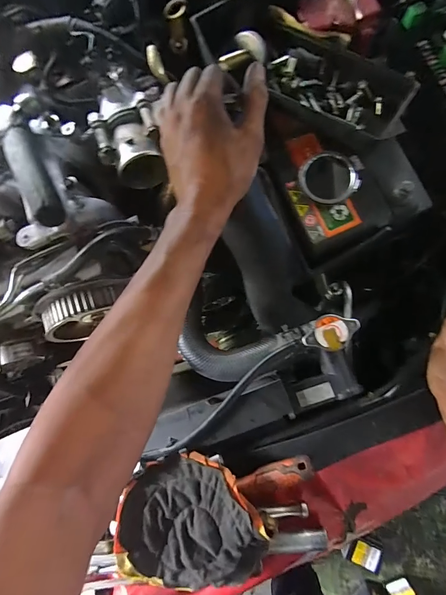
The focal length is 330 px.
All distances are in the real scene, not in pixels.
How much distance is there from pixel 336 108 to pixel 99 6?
1.071 ft

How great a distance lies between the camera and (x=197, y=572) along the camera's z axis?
15.72 inches

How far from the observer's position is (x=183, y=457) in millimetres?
412

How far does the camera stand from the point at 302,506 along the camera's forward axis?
0.418 metres

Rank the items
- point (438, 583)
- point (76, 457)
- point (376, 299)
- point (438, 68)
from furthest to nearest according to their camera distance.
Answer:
point (438, 583), point (376, 299), point (438, 68), point (76, 457)

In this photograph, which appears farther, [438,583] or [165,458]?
[438,583]

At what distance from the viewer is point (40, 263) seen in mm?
435

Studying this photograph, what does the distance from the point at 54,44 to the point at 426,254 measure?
61.5 centimetres

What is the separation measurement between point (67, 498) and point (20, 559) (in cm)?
4.0

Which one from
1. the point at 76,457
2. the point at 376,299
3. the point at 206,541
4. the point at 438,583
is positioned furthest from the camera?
the point at 438,583

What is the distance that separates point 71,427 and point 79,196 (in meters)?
0.316

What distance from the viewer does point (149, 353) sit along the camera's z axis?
0.263 m

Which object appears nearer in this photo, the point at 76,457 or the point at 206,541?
the point at 76,457

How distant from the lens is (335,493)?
420 millimetres

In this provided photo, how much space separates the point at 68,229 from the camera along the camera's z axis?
42.9cm

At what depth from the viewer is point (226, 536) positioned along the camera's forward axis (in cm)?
38.7

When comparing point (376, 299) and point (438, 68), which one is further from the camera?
point (376, 299)

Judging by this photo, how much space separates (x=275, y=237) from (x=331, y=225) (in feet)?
0.289

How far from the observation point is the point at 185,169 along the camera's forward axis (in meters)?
0.292

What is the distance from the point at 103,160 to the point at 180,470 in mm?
418

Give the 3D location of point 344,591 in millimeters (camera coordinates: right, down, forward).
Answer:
(463, 1120, 1270)

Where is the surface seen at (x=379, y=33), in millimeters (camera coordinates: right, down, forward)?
(222, -373, 471)

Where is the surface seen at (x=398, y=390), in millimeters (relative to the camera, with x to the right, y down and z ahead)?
(223, 118, 423)
